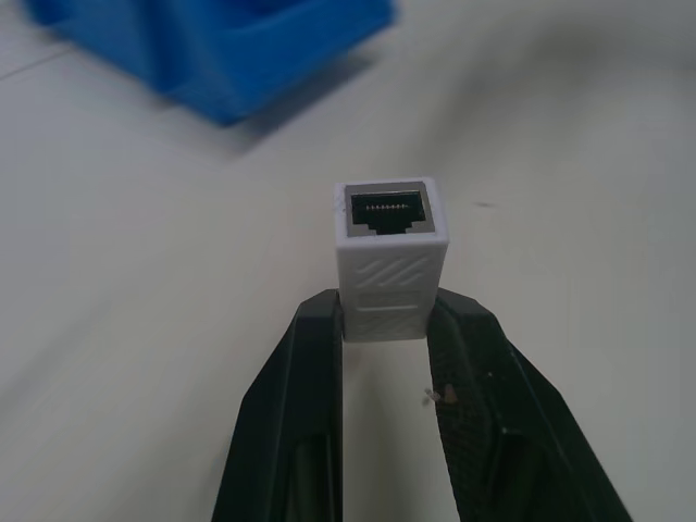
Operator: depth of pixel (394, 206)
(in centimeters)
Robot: 8.5 centimeters
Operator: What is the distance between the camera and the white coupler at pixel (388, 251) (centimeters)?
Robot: 8.1 centimeters
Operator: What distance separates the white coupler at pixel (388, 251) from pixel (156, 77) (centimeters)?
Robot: 16.2 centimeters
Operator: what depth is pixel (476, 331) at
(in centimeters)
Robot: 7.5 centimeters
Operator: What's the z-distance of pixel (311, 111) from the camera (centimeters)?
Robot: 21.6 centimeters
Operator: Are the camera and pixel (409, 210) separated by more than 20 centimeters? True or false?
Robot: false
